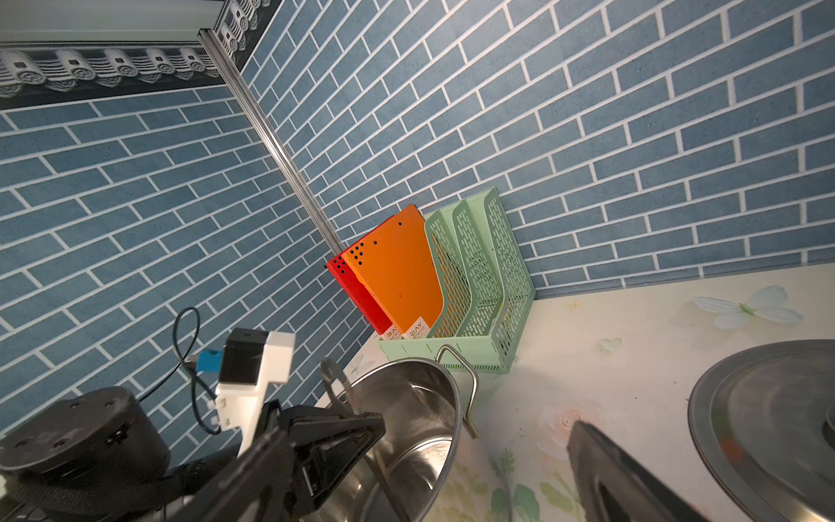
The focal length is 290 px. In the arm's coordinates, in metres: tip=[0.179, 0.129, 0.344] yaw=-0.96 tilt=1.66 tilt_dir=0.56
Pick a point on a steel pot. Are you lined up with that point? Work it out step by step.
Steel pot: at (445, 481)
Going straight down, the gripper lands: below the image
Error right in the image ≈ -0.072 m
Error up in the image ≈ 0.127 m
Image right, in the arm's axes = (cos(yaw), sin(yaw)) = (cos(-0.96), sin(-0.96)) = (0.574, -0.819)
Image up, in the arm's axes = (-sin(yaw), cos(yaw)) = (0.819, 0.574)
Move = error right × image right + error up × image up = -0.072 × (0.574, -0.819) + 0.127 × (0.819, 0.574) = (0.063, 0.132) m
New position = tip + move = (0.179, 0.129) + (0.063, 0.132) = (0.242, 0.261) m
Length of the move = √(0.063² + 0.132²) = 0.146 m
Lined up (within 0.02 m)? 0.146 ≥ 0.02, so no
